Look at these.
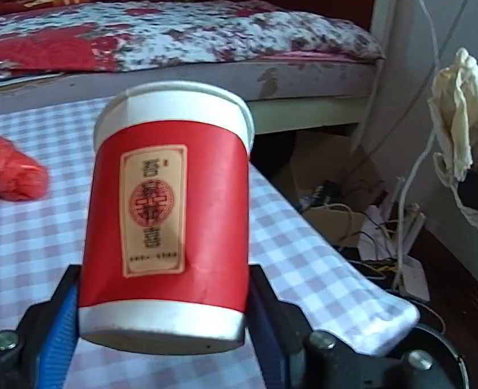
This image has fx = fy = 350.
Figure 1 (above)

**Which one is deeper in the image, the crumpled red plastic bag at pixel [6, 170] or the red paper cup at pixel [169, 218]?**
the crumpled red plastic bag

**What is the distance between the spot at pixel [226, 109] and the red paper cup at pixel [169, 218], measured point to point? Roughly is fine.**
around 44 mm

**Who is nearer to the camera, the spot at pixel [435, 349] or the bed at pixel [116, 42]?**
the spot at pixel [435, 349]

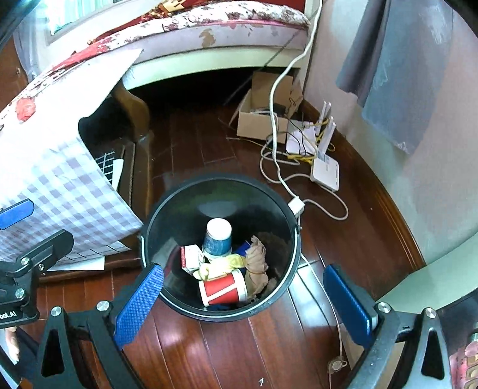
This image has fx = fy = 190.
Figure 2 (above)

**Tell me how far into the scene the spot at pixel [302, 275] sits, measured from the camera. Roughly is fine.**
around 463 mm

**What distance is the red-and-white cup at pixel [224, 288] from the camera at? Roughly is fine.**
around 314 mm

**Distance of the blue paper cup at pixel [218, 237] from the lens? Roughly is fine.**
around 393 mm

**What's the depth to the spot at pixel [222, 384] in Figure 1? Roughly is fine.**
around 208 mm

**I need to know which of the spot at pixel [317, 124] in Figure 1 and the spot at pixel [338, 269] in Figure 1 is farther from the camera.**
the spot at pixel [317, 124] in Figure 1

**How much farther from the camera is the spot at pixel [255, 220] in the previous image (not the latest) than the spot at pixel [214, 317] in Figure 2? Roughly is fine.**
146 mm

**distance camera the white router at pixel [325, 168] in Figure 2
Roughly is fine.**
around 633 mm

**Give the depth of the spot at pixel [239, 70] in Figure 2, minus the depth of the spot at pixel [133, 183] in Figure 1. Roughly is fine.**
729 mm

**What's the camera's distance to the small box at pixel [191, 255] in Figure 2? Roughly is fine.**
around 386 mm

